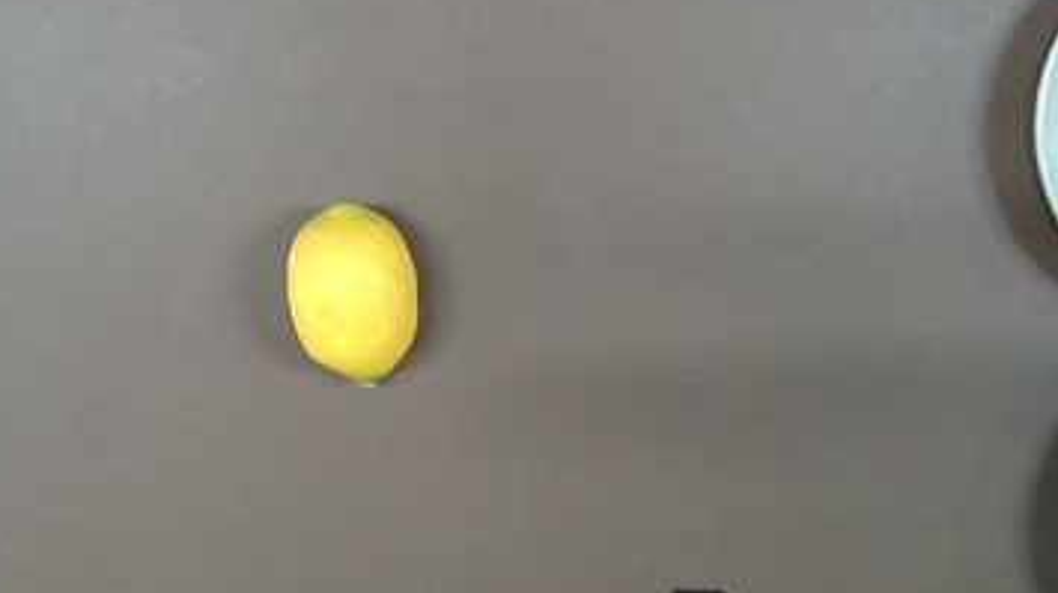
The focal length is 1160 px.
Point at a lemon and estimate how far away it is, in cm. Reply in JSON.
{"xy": [350, 263], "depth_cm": 53.8}
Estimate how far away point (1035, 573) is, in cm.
60.7
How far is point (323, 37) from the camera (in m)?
0.591
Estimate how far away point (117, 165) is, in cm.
59.4
